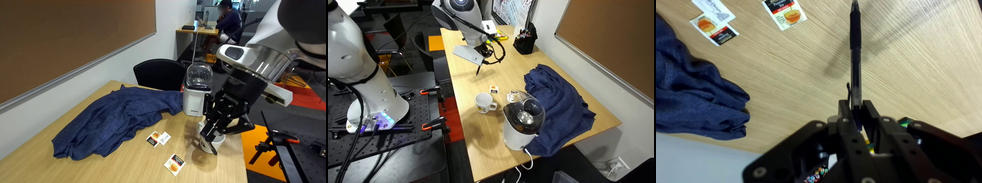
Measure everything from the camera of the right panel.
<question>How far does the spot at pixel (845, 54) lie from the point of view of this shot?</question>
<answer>42.1 centimetres.</answer>
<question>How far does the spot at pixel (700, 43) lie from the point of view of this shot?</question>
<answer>37.3 centimetres.</answer>
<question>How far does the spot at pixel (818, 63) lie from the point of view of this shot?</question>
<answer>43.8 centimetres.</answer>
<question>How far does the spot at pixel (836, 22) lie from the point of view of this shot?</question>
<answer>35.6 centimetres.</answer>
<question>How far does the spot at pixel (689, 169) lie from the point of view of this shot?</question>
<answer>66.7 centimetres.</answer>
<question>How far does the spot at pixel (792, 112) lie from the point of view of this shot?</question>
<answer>59.5 centimetres.</answer>
